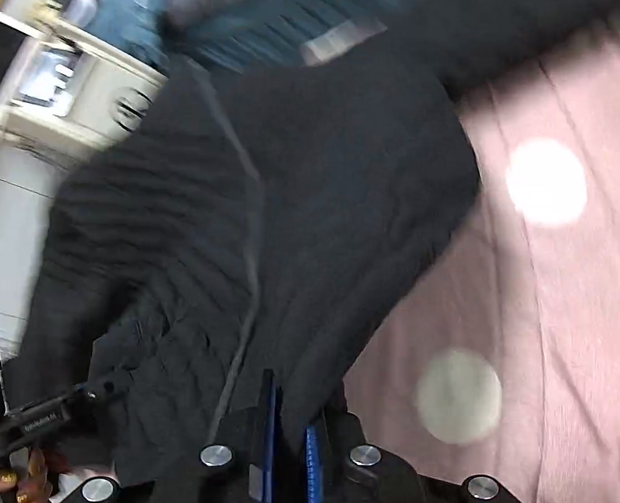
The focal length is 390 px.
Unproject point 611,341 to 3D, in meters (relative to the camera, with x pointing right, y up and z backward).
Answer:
(0.199, -0.054, -0.190)

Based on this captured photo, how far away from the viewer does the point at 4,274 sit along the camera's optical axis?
1.352m

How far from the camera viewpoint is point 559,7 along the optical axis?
0.220 m

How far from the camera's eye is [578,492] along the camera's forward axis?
0.170 meters

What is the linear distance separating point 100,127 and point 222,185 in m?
1.036

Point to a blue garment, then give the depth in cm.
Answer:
[290, 4], 91.1 cm

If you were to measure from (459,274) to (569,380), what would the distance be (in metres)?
0.114

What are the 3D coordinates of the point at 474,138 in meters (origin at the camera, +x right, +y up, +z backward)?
(0.138, 0.096, -0.293)

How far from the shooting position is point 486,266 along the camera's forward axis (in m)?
0.262

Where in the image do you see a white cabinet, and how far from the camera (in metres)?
[75, 86], 1.019 metres

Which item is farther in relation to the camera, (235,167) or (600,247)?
(235,167)

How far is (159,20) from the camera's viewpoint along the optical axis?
1185 mm

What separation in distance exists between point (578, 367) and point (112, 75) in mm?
1426

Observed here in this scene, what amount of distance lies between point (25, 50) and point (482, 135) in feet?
4.754

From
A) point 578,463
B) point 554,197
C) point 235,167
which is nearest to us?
point 578,463

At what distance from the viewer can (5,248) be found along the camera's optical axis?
4.367 feet

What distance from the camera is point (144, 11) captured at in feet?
3.804

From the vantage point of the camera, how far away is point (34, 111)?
936mm

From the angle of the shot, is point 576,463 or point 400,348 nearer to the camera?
point 576,463
